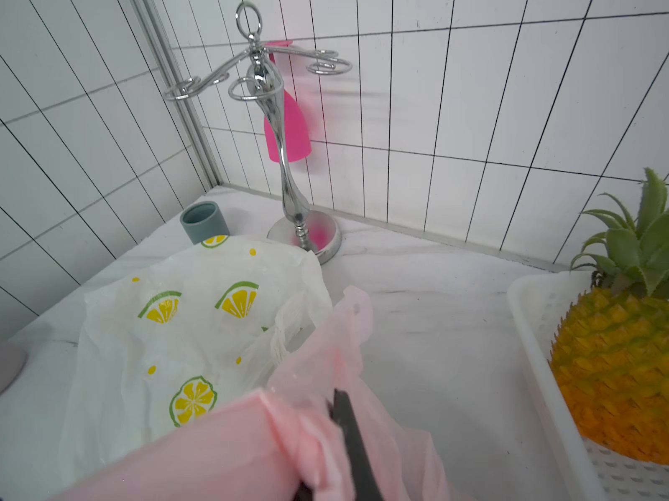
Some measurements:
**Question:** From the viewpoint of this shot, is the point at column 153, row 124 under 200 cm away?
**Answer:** Yep

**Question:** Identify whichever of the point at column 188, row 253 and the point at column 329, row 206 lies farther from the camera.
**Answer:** Farther: the point at column 329, row 206

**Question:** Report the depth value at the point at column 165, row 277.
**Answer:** The point at column 165, row 277 sits about 38.6 cm away.

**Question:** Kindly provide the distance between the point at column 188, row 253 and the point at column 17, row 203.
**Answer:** That's roughly 37.1 cm.

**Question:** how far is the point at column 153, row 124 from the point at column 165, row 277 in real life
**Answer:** Roughly 45.0 cm.

